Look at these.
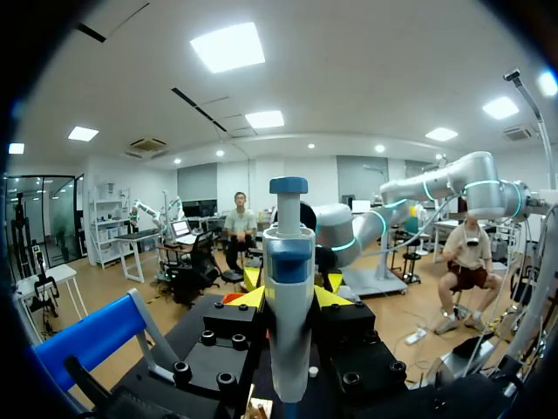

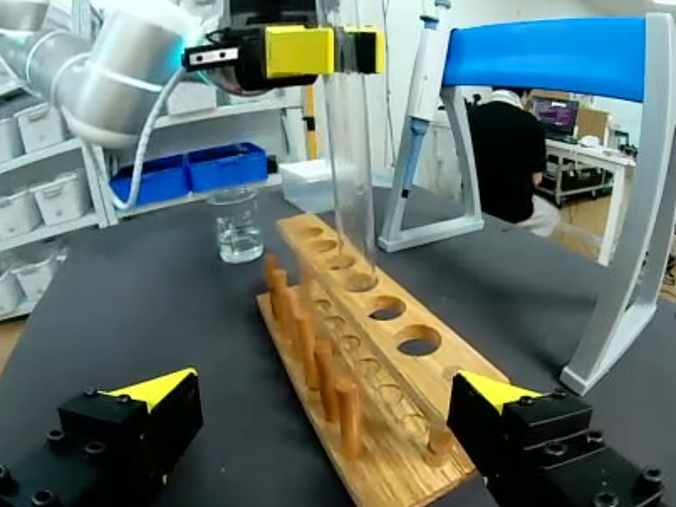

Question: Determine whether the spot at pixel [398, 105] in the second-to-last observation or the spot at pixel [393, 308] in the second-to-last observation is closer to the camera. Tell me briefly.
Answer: The spot at pixel [393, 308] in the second-to-last observation sits closer.

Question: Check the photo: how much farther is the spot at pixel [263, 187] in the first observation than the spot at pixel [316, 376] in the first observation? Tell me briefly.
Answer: Roughly 4.93 meters.

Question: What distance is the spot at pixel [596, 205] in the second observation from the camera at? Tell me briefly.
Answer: About 2.81 meters from the camera.

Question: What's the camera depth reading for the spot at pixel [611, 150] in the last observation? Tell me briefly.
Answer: 1.35 meters or so.

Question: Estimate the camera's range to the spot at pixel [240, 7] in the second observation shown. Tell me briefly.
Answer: I'd estimate 0.19 meters.

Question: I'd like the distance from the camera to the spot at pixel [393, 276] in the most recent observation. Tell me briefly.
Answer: I'd estimate 0.38 meters.

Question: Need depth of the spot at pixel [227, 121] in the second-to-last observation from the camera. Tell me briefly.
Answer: It's roughly 2.85 meters from the lens.

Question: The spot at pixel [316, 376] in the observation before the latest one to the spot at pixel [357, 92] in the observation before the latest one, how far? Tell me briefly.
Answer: Estimated: 2.83 meters.

